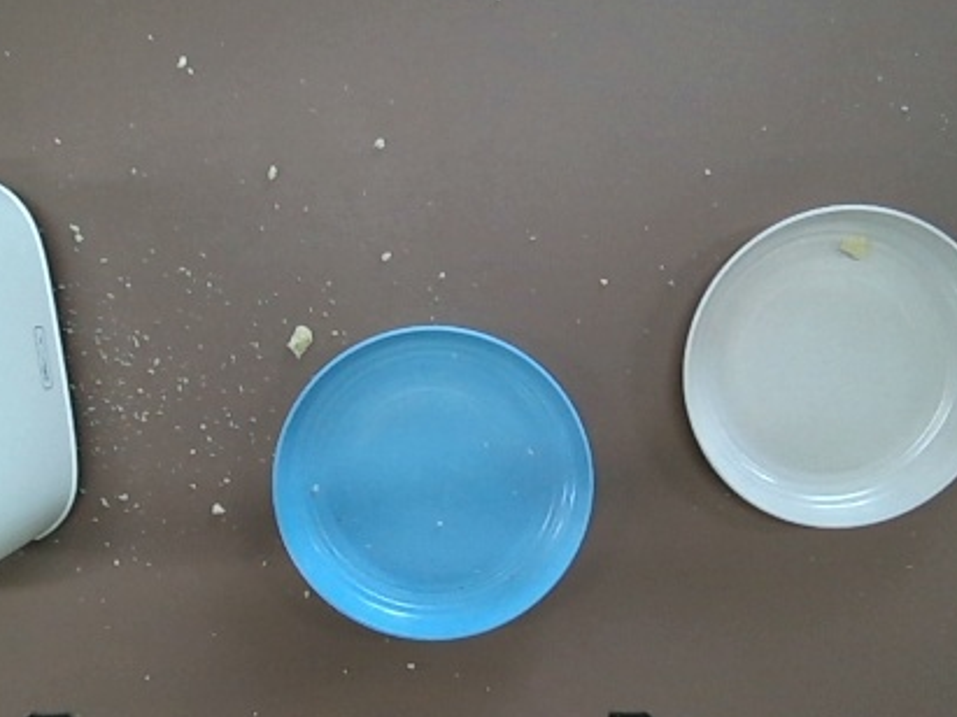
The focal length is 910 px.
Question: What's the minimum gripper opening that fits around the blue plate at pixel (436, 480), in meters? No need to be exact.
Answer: 0.20 m

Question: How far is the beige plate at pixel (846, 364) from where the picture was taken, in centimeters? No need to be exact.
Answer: 56 cm

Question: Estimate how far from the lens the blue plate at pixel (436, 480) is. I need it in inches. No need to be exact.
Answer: 23 in

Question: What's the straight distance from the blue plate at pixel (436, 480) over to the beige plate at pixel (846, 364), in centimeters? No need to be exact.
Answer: 27 cm

